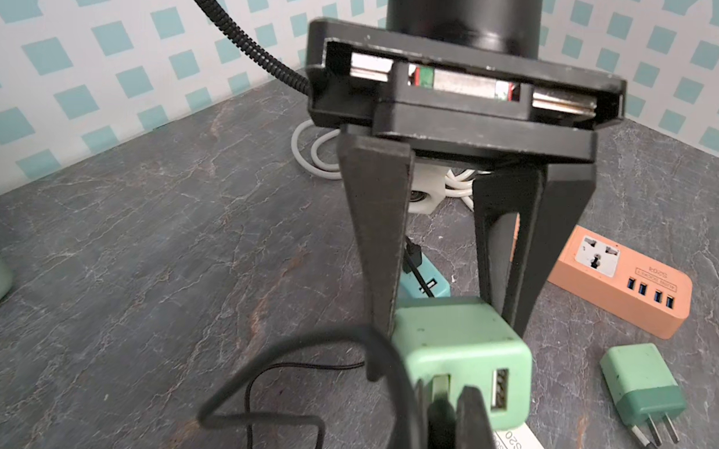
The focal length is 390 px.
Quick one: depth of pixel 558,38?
564 millimeters.
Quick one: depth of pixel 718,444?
234 millimeters.
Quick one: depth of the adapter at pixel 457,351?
106 millimeters.
